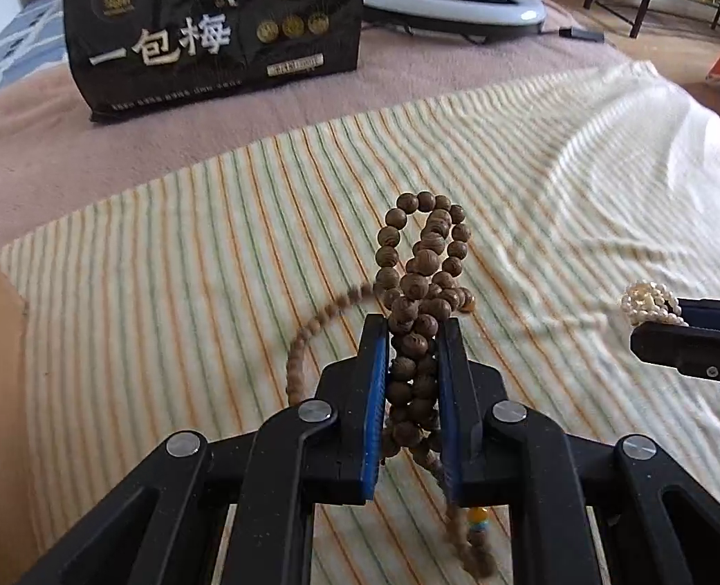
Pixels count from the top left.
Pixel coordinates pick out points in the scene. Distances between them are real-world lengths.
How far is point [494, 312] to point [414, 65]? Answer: 24.9 centimeters
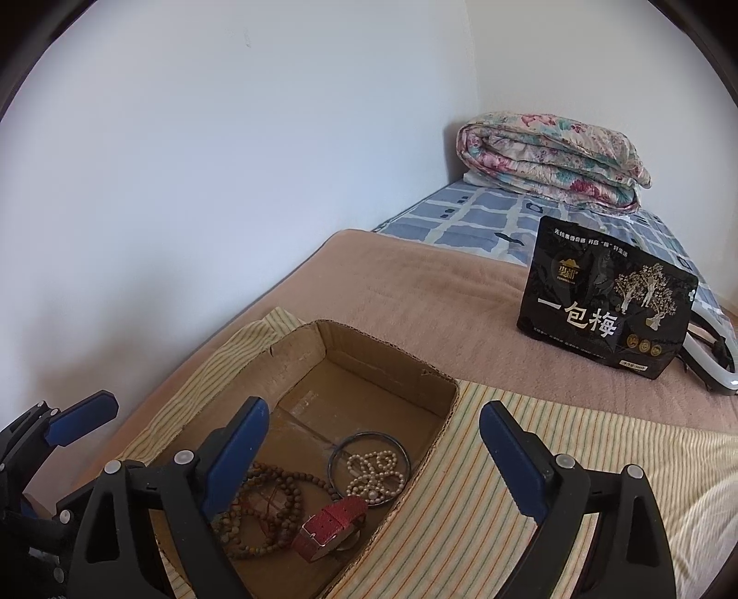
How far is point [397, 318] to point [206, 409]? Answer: 25.8 centimeters
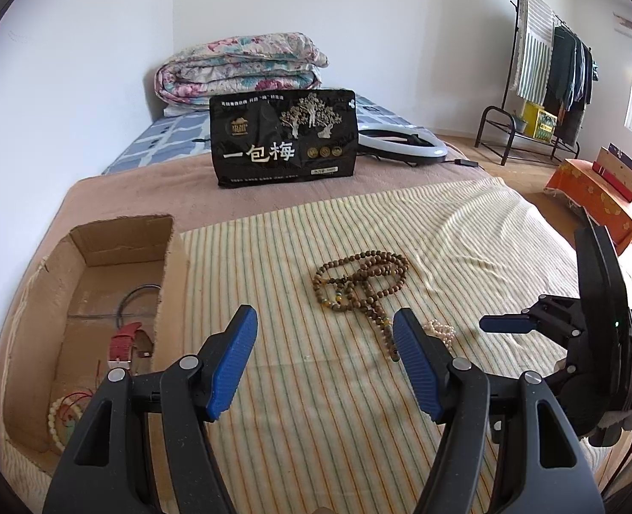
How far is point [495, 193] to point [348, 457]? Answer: 49.4 centimeters
